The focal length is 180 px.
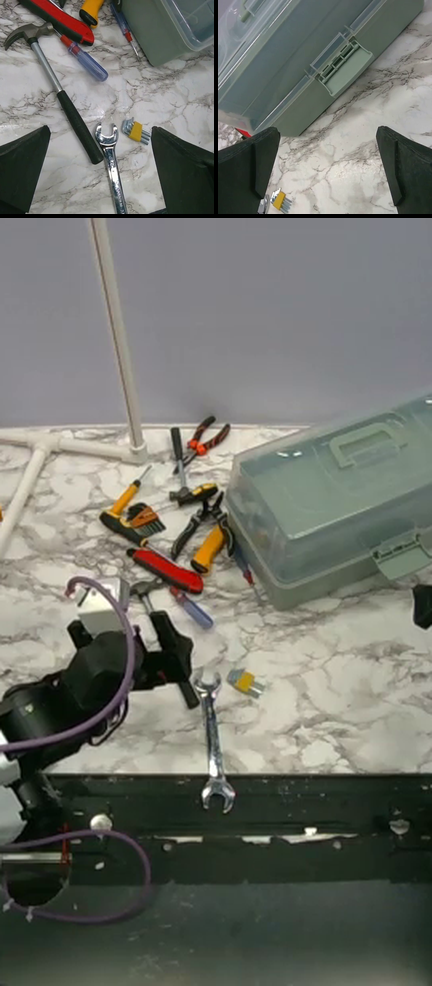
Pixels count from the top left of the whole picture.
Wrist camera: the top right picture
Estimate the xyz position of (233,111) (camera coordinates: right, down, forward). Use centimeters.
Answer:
(-14.6, 0.7, 28.6)

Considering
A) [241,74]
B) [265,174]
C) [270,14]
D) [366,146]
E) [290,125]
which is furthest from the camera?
[290,125]

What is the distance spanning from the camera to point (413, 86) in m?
0.304

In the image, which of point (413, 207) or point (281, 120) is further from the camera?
point (281, 120)

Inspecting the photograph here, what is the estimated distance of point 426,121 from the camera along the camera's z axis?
10.80 inches

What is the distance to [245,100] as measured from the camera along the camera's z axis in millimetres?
283

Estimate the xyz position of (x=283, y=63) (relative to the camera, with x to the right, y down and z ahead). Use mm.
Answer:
(-63, -65, 268)

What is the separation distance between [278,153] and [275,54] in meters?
0.279

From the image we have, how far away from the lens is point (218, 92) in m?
0.258

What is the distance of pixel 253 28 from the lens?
0.247 metres

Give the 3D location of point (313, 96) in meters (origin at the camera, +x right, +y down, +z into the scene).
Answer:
(-0.022, -0.020, 0.332)

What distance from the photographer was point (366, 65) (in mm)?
263

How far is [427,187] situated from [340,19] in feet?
0.842

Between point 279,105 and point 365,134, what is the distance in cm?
16.7

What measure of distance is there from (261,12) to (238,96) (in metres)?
0.126

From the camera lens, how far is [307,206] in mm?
353

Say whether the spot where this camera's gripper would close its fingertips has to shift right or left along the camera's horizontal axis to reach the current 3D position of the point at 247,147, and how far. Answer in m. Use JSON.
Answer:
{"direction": "left", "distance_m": 0.045}

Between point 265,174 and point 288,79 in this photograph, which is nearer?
point 265,174

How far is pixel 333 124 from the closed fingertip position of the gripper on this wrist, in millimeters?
232

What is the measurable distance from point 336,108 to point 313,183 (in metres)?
0.165

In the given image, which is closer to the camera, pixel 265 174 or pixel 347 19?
pixel 265 174

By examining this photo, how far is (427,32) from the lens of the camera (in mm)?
319

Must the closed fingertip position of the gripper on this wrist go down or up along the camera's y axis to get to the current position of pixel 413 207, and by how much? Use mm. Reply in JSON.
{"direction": "down", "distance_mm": 29}

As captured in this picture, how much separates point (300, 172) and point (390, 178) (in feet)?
1.008

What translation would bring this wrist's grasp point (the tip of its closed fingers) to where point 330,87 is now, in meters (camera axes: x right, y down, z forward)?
(0.007, -0.052, 0.143)

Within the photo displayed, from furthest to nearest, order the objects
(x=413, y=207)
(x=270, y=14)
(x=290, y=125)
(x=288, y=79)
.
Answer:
(x=290, y=125) > (x=288, y=79) > (x=270, y=14) > (x=413, y=207)

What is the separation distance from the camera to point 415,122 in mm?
284
